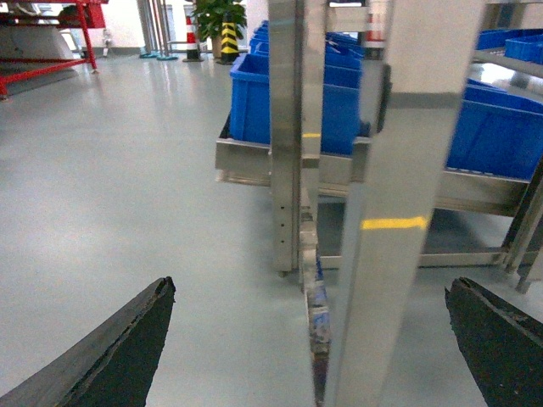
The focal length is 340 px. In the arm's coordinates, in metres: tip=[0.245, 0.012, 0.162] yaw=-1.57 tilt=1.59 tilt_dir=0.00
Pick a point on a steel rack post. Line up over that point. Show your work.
Steel rack post: at (399, 204)
Going straight down, the gripper lands: below the picture
Gap right in the picture: about 0.053 m
Gap up in the picture: about 0.079 m
Picture right, in the arm's axes = (cos(yaw), sin(yaw)) = (cos(-1.57), sin(-1.57)) = (0.001, -1.000)
Picture up, in the arm's axes = (-sin(yaw), cos(yaw)) = (1.000, 0.001)
Move = gap right * picture right + gap up * picture up = 0.053 * (0.001, -1.000) + 0.079 * (1.000, 0.001) = (0.079, -0.053) m
Goal = tip + move = (0.245, 0.012) + (0.079, -0.053) = (0.324, -0.041) m
Distance to move = sqrt(0.079^2 + (-0.053)^2) = 0.095 m
Lined up already (within 0.02 m)? 0.095 >= 0.02, so no
